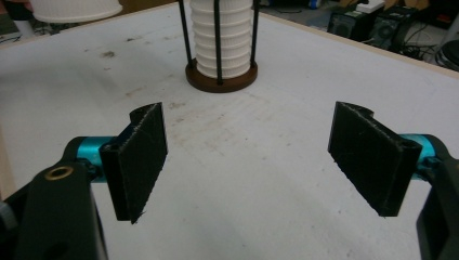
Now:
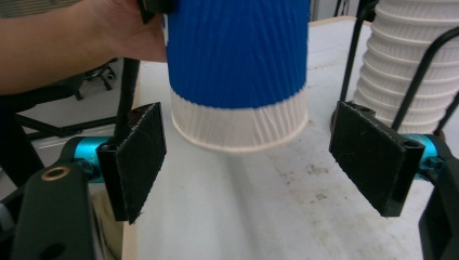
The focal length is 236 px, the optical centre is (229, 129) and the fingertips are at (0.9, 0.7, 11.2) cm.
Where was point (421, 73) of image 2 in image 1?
[218, 30]
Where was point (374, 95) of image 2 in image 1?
[202, 52]
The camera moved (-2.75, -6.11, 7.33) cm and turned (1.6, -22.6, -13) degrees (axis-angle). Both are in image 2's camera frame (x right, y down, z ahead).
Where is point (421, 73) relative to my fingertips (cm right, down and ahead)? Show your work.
Same point in image 1: (218, 30)
Lens distortion: small
Without the rotation = (218, 30) rotated by (-1.6, 22.6, 13) degrees = (338, 41)
Disparity in x = 338 - 421 = -83 px
Pixels from centre = 338 - 229 = 109 px
Depth = (focal length × move right - pixels from centre × move ahead) / disparity = (236 × (-2.75) - 109 × 7.33) / (-83) = (-649 - 798.97) / (-83) = -1447.97 / (-83) = 17.4 cm
Right of the camera ≈ 14.3 cm
Down from the camera ≈ -4.2 cm
Offset = (right, down, depth) - fingertips = (14.3, -4.2, 17.4) - (0.9, 0.7, 11.2) = (13.4, -4.9, 6.2) cm
Is that point where the fingertips would close? no
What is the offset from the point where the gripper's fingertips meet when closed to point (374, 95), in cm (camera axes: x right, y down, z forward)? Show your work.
Same point in image 1: (202, 52)
Lens distortion: small
Without the rotation = (202, 52) rotated by (-1.6, 22.6, 13) degrees = (314, 62)
Disparity in x = 314 - 374 = -60 px
Pixels from centre = 314 - 229 = 85 px
Depth = (focal length × move right - pixels from centre × move ahead) / disparity = (236 × (-2.75) - 85 × 7.33) / (-60) = (-649 - 623.05) / (-60) = -1272.05 / (-60) = 21.2 cm
Right of the camera = (x - centre x) × depth / focal length = (374 - 229) × 21.2 / 236 = 13.0 cm
Down from the camera = (y - centre y) × depth / focal length = (95 - 129) × 21.2 / 236 = -3.1 cm
Offset = (right, down, depth) - fingertips = (13.0, -3.1, 21.2) - (0.9, 0.7, 11.2) = (12.1, -3.8, 10.0) cm
Is that point where the fingertips would close? no
